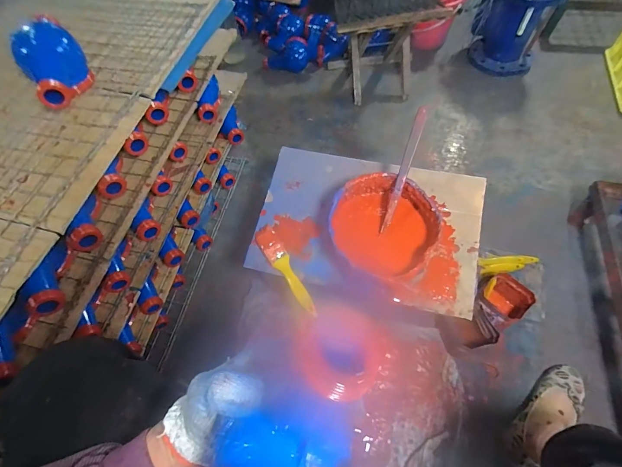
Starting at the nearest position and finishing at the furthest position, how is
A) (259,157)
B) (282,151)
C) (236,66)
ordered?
(282,151) → (259,157) → (236,66)

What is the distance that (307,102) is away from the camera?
113.9cm

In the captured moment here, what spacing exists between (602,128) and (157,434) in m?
1.31

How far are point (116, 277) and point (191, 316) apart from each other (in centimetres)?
26.8

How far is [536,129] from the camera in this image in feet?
3.39

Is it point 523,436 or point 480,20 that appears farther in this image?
point 480,20

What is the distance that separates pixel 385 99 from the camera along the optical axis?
1090mm

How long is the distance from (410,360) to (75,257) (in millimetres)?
641

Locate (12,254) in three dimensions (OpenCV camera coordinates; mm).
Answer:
(-361, 25, 415)

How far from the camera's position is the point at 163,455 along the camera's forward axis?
0.885 feet

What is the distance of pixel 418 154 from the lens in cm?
99.4

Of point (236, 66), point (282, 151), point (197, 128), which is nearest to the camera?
point (282, 151)

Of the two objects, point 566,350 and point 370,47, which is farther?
point 370,47

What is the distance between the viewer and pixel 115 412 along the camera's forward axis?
1.038ft

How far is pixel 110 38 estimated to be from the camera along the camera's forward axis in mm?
656

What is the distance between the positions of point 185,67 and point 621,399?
105.8 centimetres

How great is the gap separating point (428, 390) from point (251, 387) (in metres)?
0.57

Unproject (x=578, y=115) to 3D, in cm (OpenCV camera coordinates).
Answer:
(81.3, -35.7, 104.1)

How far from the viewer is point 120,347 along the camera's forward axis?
351 mm

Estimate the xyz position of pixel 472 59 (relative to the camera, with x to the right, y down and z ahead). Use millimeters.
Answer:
(556, -602, 1184)

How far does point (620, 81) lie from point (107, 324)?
1.51 meters

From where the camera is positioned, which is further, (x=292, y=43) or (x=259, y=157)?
(x=292, y=43)

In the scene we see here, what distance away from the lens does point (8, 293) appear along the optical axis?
0.42 metres
